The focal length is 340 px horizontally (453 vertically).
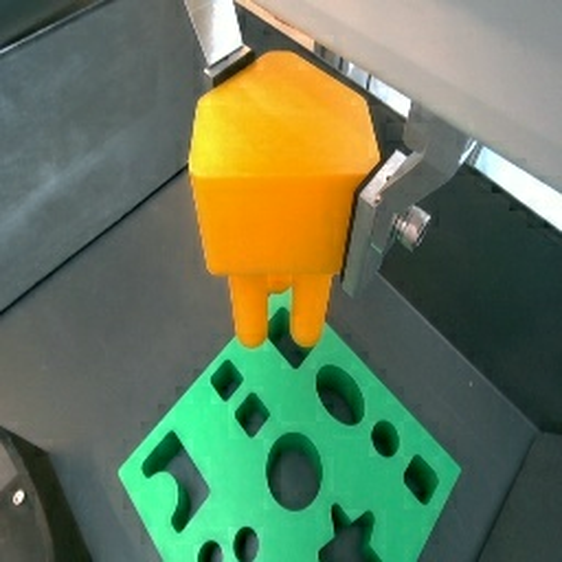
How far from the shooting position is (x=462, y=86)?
6.6 centimetres

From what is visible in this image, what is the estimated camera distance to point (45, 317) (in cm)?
44.3

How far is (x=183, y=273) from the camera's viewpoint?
18.44 inches

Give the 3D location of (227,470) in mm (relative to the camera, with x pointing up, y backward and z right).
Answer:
(-132, -316, -44)

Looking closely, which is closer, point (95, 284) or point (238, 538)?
point (238, 538)

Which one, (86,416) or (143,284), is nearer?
(86,416)

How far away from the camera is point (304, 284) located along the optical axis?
156mm

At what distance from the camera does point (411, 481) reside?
0.35m

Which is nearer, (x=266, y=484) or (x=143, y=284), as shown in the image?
(x=266, y=484)

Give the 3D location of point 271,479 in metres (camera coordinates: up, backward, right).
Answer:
(-0.155, -0.355, -0.004)

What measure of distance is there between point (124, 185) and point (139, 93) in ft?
0.33

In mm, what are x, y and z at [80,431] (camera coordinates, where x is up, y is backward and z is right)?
(-127, -382, -219)

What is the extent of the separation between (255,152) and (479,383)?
1.291 feet

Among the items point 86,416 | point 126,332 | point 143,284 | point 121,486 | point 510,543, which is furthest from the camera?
point 143,284

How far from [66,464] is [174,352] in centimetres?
14.2

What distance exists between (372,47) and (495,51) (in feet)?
0.08

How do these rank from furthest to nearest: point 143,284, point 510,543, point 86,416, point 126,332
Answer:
1. point 143,284
2. point 126,332
3. point 86,416
4. point 510,543

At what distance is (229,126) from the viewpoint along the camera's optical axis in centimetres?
12.2

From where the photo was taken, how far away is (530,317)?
0.33 m

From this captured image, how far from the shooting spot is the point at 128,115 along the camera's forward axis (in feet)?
1.58

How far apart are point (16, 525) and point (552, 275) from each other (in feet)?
1.76

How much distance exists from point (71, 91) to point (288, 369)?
373 mm

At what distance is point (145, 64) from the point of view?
0.47m
